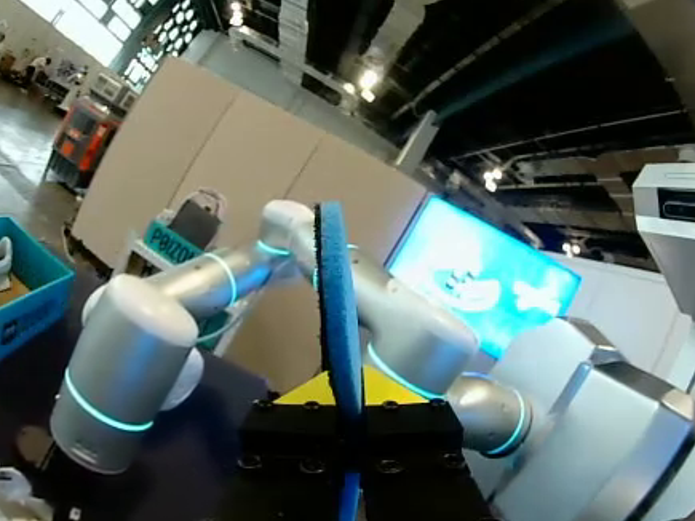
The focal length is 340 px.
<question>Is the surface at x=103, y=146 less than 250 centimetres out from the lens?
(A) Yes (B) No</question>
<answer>(B)</answer>
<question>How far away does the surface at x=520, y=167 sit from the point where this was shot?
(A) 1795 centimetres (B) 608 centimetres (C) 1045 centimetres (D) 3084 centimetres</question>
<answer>(B)</answer>
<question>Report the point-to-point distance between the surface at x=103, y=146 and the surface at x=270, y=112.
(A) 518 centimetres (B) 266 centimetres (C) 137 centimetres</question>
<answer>(B)</answer>
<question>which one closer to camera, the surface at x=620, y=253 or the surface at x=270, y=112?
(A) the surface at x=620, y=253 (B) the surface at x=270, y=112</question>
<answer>(B)</answer>
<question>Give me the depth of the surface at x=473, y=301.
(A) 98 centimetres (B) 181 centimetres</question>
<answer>(B)</answer>
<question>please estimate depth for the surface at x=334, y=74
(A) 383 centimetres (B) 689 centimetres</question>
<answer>(B)</answer>
